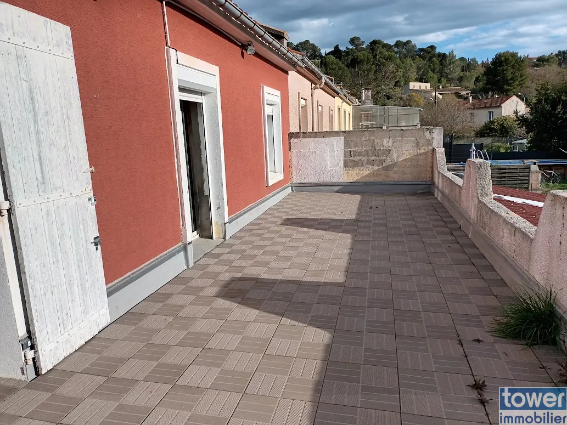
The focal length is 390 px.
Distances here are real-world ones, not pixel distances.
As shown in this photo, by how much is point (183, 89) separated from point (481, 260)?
4.70m

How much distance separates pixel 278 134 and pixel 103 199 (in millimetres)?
7225

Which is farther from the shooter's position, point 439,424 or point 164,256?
point 164,256

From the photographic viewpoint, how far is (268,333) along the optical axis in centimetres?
351

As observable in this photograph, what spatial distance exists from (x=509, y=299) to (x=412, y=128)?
7672 mm

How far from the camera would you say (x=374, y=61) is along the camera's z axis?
148 ft

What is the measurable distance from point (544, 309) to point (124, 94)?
14.1 ft

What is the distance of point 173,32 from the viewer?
4.90 metres

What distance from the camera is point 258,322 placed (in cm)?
372

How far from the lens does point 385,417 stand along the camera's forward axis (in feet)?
7.93

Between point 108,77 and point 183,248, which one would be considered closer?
point 108,77

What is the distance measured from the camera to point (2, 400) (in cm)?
270

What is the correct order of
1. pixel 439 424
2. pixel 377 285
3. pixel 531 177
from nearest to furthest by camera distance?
pixel 439 424 → pixel 377 285 → pixel 531 177

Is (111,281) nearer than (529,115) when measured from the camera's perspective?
Yes

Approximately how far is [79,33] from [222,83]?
10.8 ft

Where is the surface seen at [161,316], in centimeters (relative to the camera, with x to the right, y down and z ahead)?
(-123, 104, 392)

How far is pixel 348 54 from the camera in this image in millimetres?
52031

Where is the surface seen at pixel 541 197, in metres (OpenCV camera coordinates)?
(5.61, -0.32, 8.49)

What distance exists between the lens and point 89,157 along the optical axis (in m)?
3.46

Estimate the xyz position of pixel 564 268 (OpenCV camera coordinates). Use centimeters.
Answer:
(215, 43, 299)

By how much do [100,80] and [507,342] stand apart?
422 cm

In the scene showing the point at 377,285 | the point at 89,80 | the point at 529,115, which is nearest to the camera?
the point at 89,80

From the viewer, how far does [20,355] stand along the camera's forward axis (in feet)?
9.35
